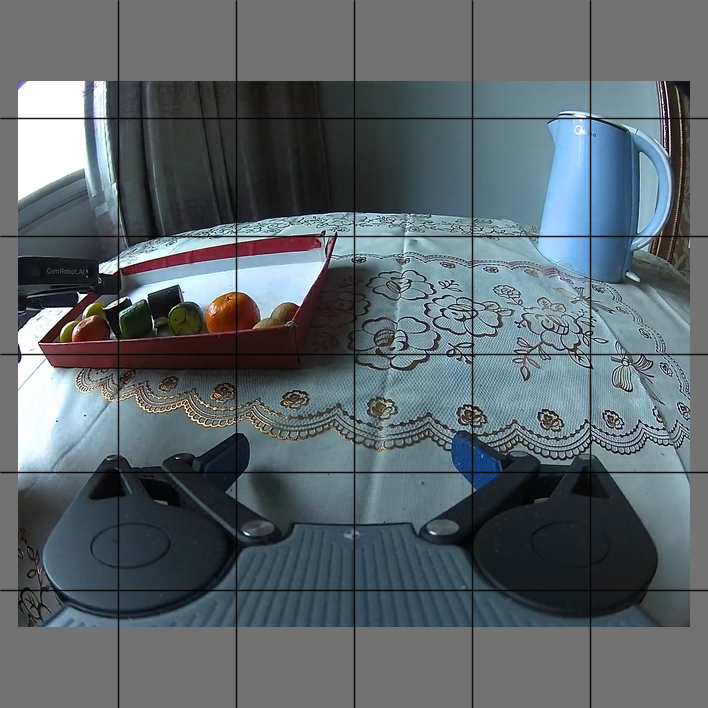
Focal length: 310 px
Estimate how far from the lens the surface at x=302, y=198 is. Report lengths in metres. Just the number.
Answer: 1.141
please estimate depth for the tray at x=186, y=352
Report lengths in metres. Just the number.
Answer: 0.199
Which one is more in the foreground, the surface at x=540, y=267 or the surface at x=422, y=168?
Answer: surface at x=540, y=267
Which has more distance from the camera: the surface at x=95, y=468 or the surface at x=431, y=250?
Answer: surface at x=431, y=250
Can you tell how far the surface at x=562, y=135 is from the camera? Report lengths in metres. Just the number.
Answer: 0.268
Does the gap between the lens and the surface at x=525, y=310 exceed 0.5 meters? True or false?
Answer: false
